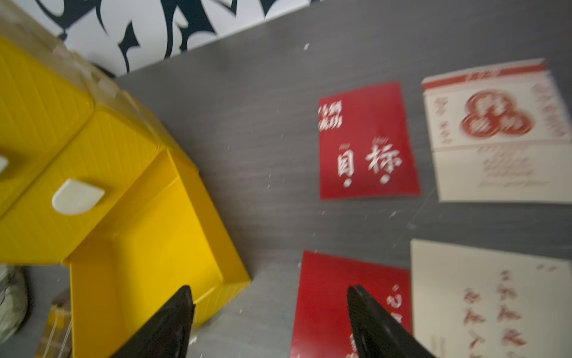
Which one is more distant from the lens: point (278, 40) or the emblem card seen at (495, 130)? point (278, 40)
Point (124, 73) nearer to the lens than point (286, 164)? No.
Which of the two, point (247, 260) or point (48, 277), is further from the camera? point (48, 277)
How far apart, point to point, are the emblem card seen at (495, 130) and point (308, 214)? Measure in mm. 195
how far is it point (43, 232) to point (247, 260)
Measure in mm. 215
